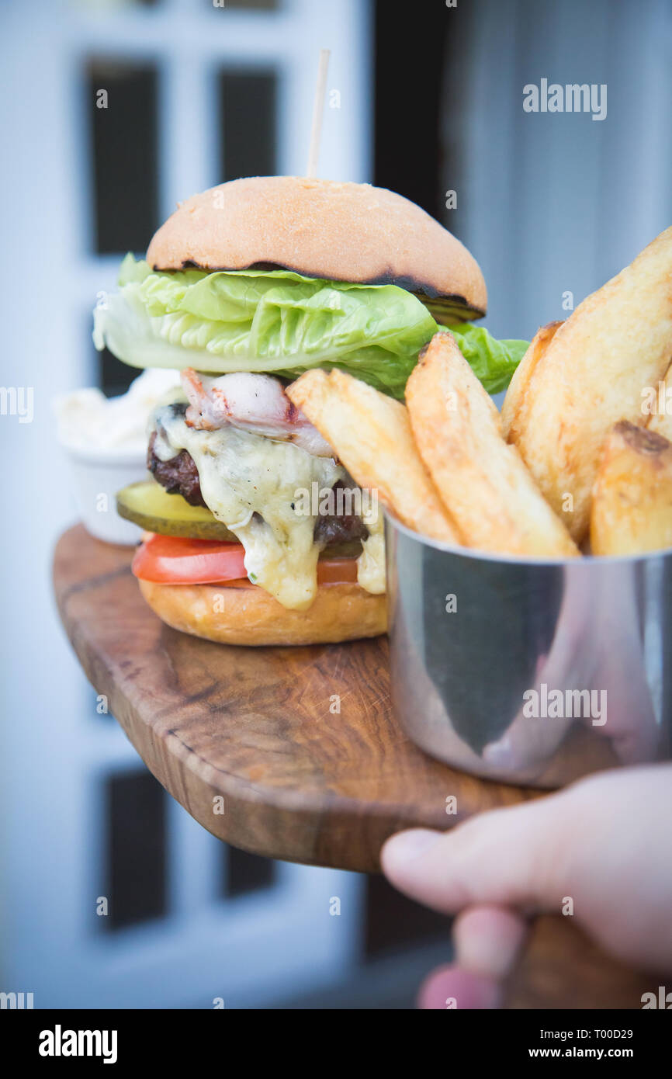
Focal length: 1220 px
Lengthwise, the green lettuce at column 275, row 326 comes in at around 13.3 cm.
The physical width of the burger comes out to 12.9 cm.
In the real world, the longest dimension of the melted cheese at column 267, row 504 is about 9.0 cm.
The estimated length of the top bun at column 321, row 237 is 9.6 cm.
The camera's distance to the top bun at column 321, row 237 comes out to 37.3 cm.
